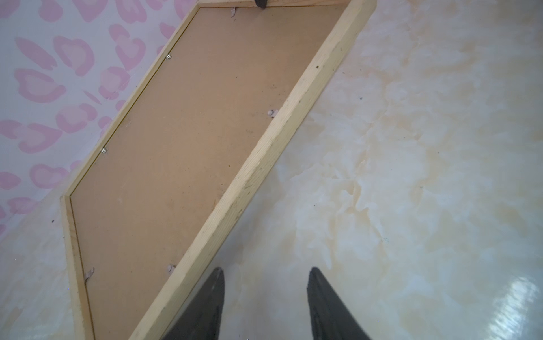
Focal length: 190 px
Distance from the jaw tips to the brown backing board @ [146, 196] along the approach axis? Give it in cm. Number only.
13.3
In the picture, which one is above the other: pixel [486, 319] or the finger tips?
the finger tips
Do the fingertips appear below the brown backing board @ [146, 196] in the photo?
yes
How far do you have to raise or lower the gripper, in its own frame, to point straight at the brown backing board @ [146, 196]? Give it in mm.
down: 43
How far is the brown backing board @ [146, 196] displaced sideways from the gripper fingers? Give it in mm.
left: 142
